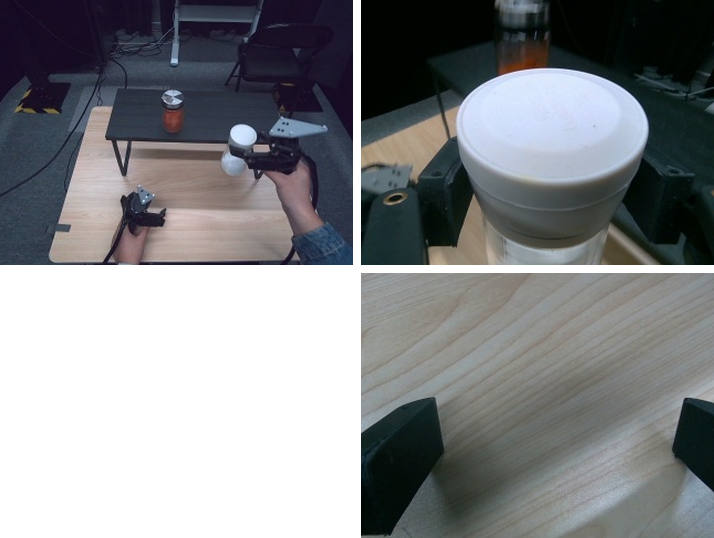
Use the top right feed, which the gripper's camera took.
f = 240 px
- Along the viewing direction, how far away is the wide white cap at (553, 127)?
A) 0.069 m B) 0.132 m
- A
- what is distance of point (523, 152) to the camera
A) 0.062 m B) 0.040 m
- A
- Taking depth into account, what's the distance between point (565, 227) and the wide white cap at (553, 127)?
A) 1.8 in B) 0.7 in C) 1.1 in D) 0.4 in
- C
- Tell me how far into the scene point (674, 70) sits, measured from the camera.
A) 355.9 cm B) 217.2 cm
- B
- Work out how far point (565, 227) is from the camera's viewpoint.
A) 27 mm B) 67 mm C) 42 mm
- B
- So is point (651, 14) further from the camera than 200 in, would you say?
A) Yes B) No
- B
